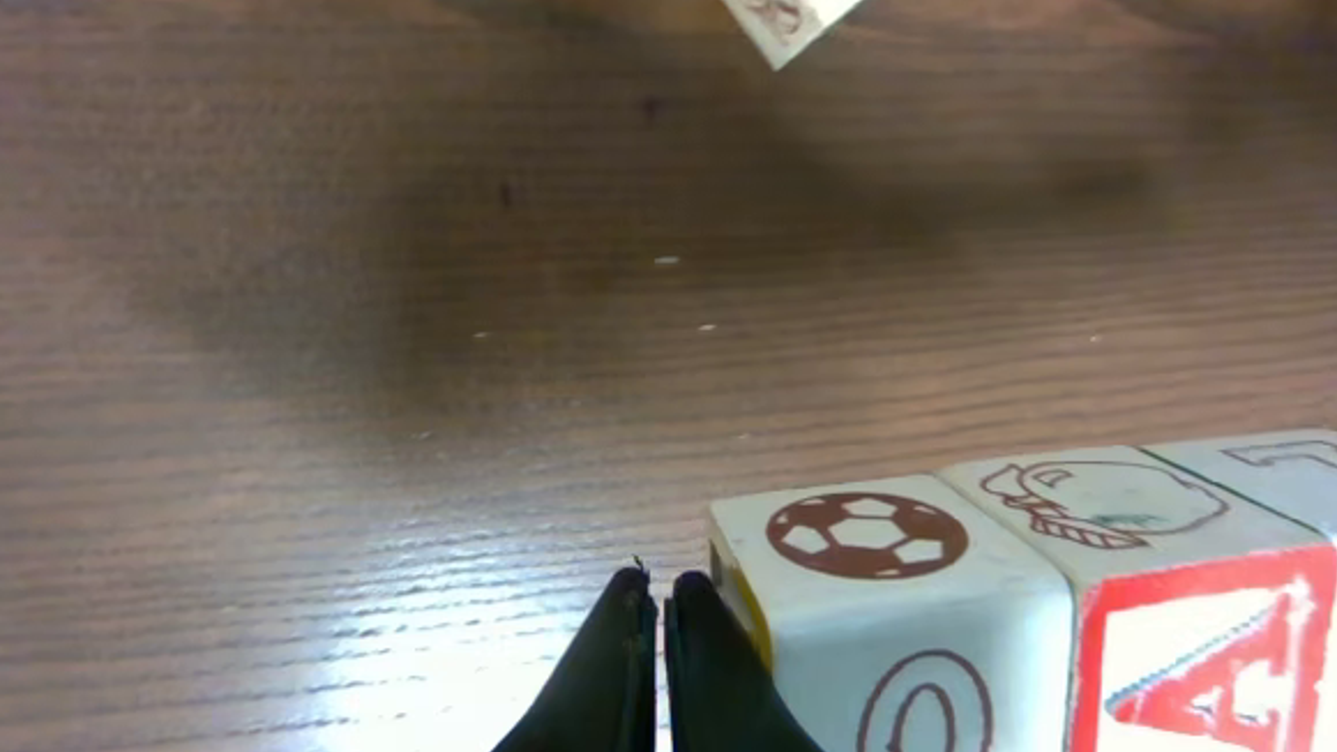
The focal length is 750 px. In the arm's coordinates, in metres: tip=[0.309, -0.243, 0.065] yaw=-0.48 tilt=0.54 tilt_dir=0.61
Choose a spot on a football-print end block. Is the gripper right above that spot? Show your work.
Football-print end block: pixel (890, 598)
Where the gripper would land: (569, 503)
Error right in the image ~ 0.017 m
Error up in the image ~ 0.008 m, ignoring height (the point only appears below the landing spot because of the viewpoint)
Image right, in the arm's axes = (cos(yaw), sin(yaw)) = (cos(-0.48), sin(-0.48)) = (0.887, -0.462)
Image up, in the arm's axes = (-sin(yaw), cos(yaw)) = (0.462, 0.887)
Move = error right * image right + error up * image up = 0.017 * (0.887, -0.462) + 0.008 * (0.462, 0.887) = (0.019, -0.001) m
New position = tip + move = (0.309, -0.243) + (0.019, -0.001) = (0.328, -0.244) m
Length of the move = sqrt(0.019**2 + (-0.001)**2) = 0.019 m
Lined up (within 0.02 m)? 0.019 < 0.02, so yes
